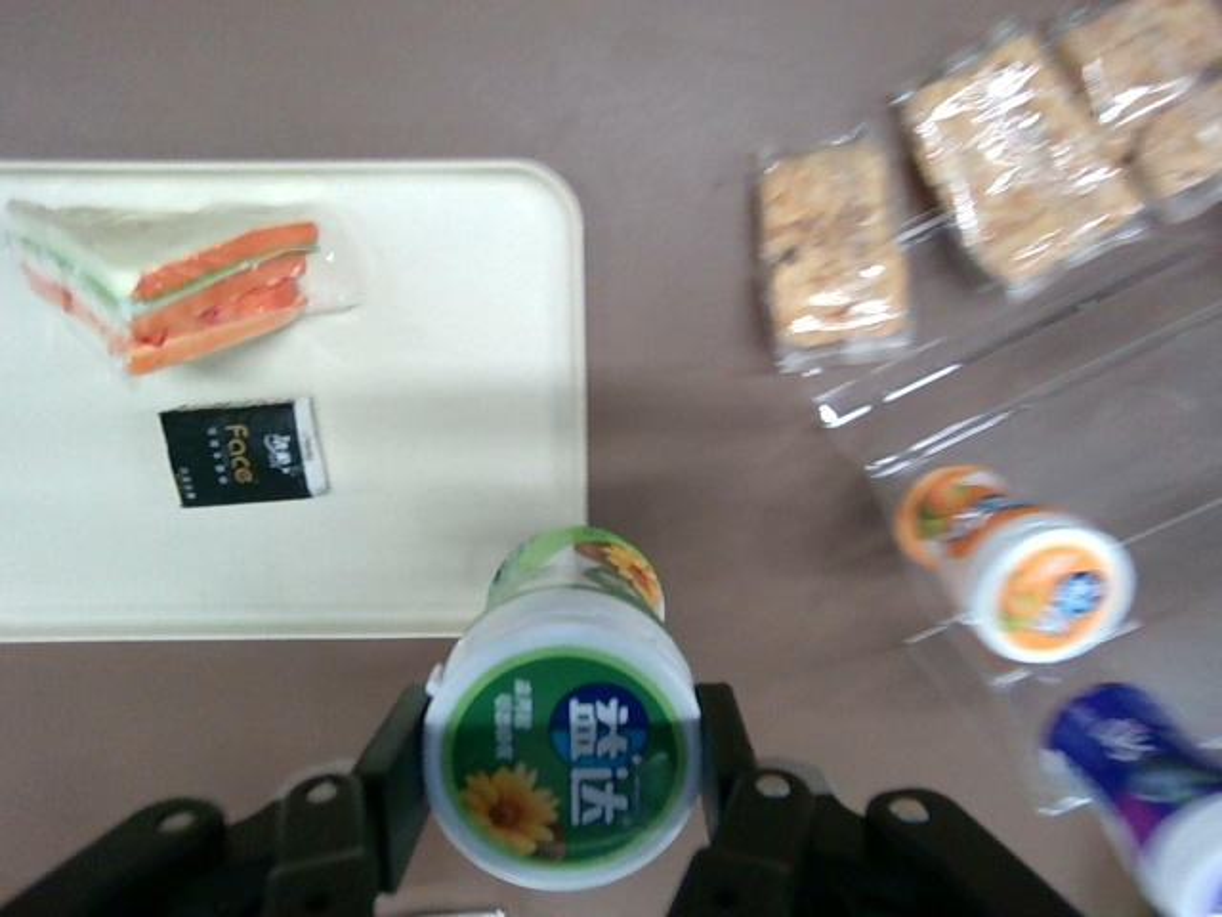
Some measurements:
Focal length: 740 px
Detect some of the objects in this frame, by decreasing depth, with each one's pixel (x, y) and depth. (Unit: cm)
- clear plastic tray: [1095, 398], 41.8 cm
- white tray: [449, 404], 41.4 cm
- small black box: [256, 451], 38.8 cm
- wrapped cracker: [835, 268], 34.9 cm
- wrapped sandwich: [157, 289], 30.4 cm
- orange and white bottle: [1035, 583], 26.2 cm

